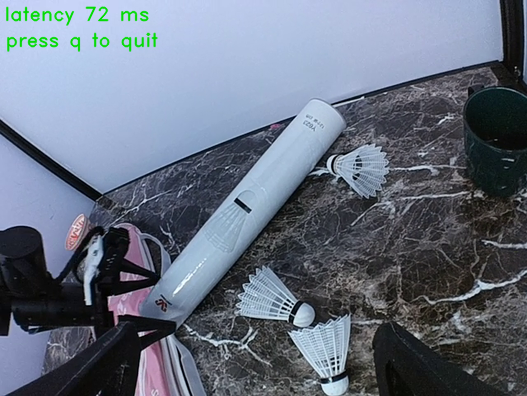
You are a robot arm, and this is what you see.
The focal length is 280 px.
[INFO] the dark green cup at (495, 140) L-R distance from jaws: right 28.8cm
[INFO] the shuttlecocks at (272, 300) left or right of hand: right
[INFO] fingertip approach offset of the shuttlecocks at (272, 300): 15.1cm
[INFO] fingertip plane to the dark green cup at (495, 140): 19.5cm
